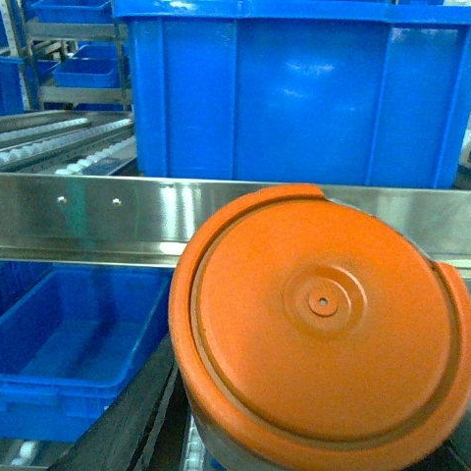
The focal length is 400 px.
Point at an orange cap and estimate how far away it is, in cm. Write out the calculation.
Pixel: (326, 343)
Edges: (184, 255), (456, 422)
Apparent size = √((456 - 184)² + (422 - 255)²) = 319 px
True size ≈ 4.9 cm
Depth = focal length × true size / apparent size = 400 × 4.9 / 319 = 6.1 cm
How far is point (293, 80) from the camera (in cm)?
35.4
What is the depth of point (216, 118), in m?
0.370
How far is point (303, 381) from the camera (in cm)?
6.2
